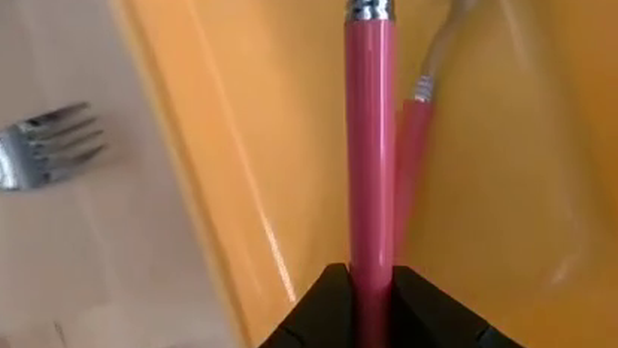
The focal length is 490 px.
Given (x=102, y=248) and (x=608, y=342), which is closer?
(x=608, y=342)

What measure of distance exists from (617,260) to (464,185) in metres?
0.057

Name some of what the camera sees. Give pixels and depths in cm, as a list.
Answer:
- red-handled fork [367, 156]: 8.8 cm

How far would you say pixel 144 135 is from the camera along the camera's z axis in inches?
7.08

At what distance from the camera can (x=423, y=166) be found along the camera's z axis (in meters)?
0.172

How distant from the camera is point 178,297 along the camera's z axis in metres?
0.180

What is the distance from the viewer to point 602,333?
144mm

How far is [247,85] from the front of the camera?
0.177m

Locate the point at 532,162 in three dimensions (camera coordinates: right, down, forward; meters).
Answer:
(0.081, -0.004, 0.173)

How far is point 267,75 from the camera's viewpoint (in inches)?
6.97

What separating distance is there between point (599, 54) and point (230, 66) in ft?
0.398

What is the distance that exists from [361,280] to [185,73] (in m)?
0.108

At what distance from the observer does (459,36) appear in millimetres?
170

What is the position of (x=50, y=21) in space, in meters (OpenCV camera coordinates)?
(-0.093, -0.054, 0.179)

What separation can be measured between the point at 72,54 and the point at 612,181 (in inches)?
7.64

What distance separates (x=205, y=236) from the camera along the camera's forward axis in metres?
0.177

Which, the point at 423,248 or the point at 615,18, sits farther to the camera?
the point at 423,248
